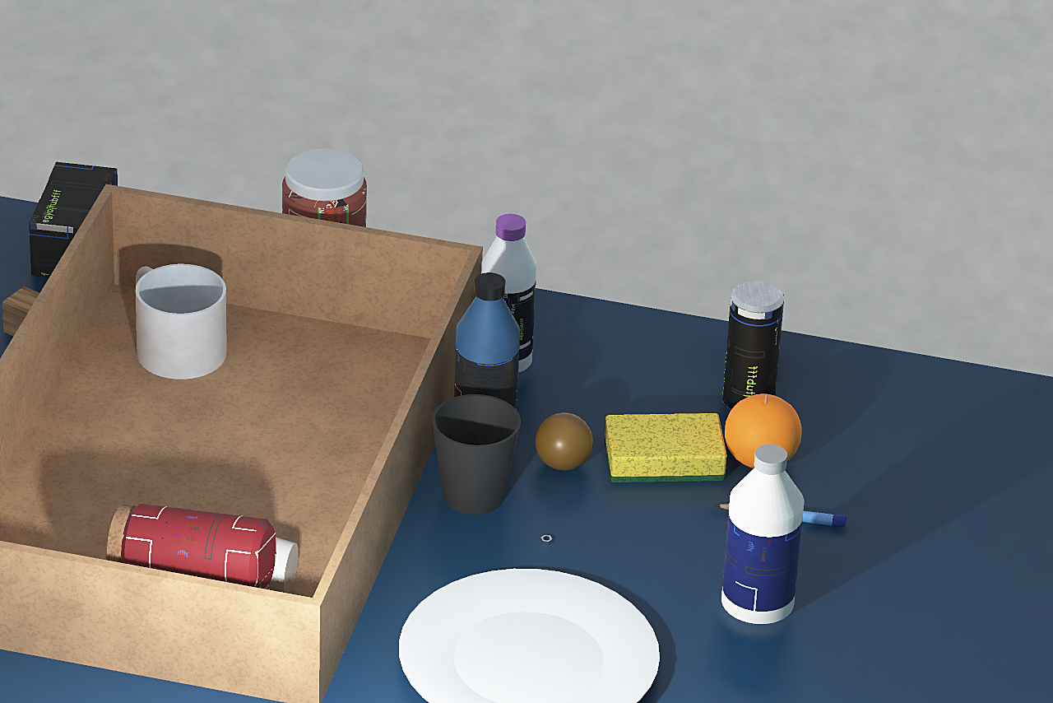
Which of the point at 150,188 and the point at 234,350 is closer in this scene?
the point at 234,350

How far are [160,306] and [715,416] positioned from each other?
0.583 meters

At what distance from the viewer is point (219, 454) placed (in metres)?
3.979

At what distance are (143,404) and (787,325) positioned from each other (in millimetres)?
1447

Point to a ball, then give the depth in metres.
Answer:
(563, 441), 3.947 metres

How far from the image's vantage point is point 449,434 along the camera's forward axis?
3932mm

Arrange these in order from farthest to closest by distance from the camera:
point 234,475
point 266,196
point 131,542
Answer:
point 266,196, point 234,475, point 131,542

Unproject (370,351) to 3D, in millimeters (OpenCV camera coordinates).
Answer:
(-160, 0, 4131)

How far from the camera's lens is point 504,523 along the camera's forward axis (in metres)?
3.911

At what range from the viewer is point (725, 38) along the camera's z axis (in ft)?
19.294

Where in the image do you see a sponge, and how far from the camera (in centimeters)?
(665, 448), 396.9 centimeters

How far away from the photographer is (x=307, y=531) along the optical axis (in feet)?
12.744

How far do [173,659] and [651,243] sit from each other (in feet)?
6.128

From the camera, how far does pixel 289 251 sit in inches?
162.77

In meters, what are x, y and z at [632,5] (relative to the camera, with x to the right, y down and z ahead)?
(0.156, -0.510, 5.948)

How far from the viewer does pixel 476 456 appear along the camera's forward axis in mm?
3866

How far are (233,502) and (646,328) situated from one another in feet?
1.703

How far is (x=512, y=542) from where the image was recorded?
3.887 meters

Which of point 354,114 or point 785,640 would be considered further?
point 354,114
